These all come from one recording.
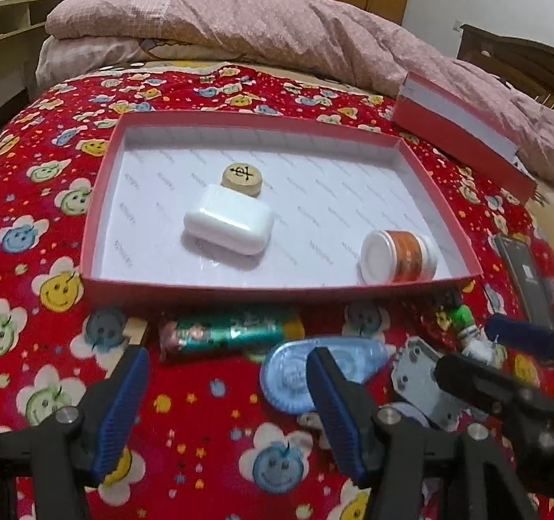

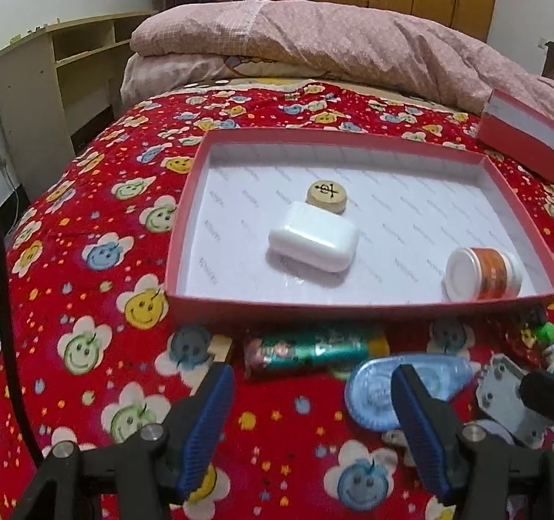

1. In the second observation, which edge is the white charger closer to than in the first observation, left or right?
right
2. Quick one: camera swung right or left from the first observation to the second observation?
left
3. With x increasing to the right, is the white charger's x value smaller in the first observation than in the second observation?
yes
